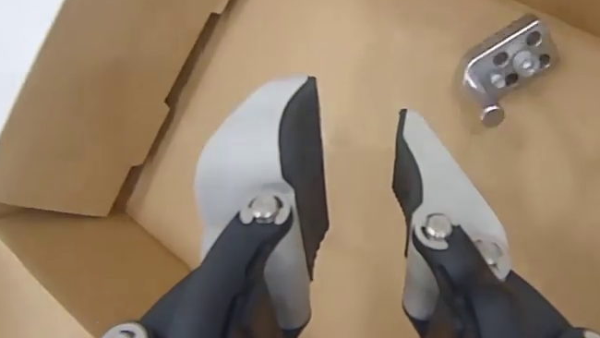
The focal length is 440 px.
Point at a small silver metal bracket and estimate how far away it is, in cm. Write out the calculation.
Position in the image: (522, 50)
Endpoints: (471, 101), (544, 23)
Apparent size = √((544 − 471)² + (101 − 23)²) = 107 px
Actual size ≈ 4.5 cm
Distance = focal length × actual size / apparent size = 440 × 4.5 / 107 = 18.5 cm
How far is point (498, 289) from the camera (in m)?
0.078
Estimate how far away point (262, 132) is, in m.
0.110
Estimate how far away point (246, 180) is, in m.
0.103
